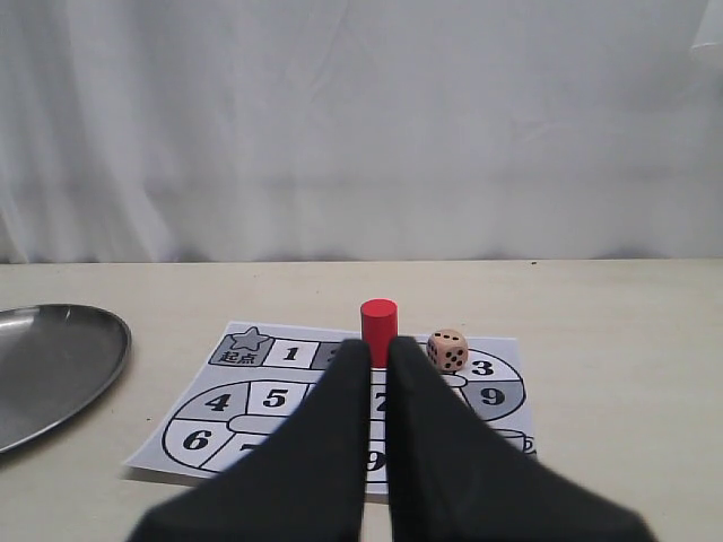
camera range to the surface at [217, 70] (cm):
66.4
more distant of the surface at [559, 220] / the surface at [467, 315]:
surface at [559, 220]
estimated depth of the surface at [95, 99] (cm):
69.4
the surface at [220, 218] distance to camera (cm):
74.4
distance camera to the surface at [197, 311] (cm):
63.1
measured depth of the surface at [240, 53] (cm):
65.4
